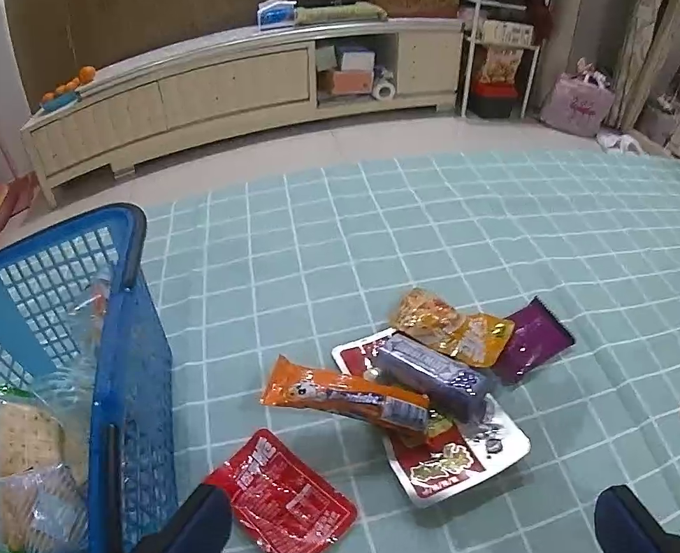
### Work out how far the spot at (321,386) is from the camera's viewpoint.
The spot at (321,386) sits about 235 mm away.

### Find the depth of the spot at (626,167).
512 mm, roughly.

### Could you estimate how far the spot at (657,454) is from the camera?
About 218 mm.

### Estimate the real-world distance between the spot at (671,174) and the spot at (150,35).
roughly 1744 mm

